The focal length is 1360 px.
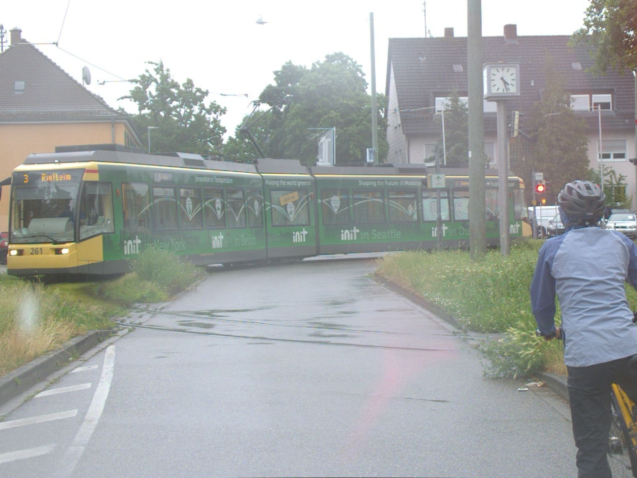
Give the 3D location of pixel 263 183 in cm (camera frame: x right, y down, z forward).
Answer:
(-171, -175, 4285)

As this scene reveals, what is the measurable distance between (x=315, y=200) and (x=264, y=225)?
3925mm

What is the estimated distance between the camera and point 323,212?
4661 cm

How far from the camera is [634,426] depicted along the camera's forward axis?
611 cm

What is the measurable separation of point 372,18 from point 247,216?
99.1ft

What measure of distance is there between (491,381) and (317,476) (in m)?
4.22

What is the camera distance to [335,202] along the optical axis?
4691cm

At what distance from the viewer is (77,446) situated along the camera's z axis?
884 centimetres

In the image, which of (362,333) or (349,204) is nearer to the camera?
(362,333)

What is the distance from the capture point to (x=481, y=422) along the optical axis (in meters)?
9.91

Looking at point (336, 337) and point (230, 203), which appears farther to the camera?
point (230, 203)

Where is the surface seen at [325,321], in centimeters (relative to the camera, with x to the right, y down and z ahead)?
(10, 116, 1939)

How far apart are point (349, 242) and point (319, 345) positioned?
31726 mm

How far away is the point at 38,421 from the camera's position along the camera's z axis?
932 centimetres

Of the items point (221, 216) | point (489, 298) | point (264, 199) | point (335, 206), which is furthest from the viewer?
point (335, 206)

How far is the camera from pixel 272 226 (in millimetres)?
43432

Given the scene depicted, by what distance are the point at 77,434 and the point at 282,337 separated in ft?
25.6

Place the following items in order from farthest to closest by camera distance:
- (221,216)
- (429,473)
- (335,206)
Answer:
(335,206) > (221,216) > (429,473)

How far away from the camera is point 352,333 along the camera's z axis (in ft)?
56.8

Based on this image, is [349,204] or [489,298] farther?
[349,204]

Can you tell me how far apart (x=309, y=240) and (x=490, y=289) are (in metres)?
26.1

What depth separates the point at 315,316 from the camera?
20439 millimetres

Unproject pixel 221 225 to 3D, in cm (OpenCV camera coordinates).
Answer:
(-279, -39, 3940)
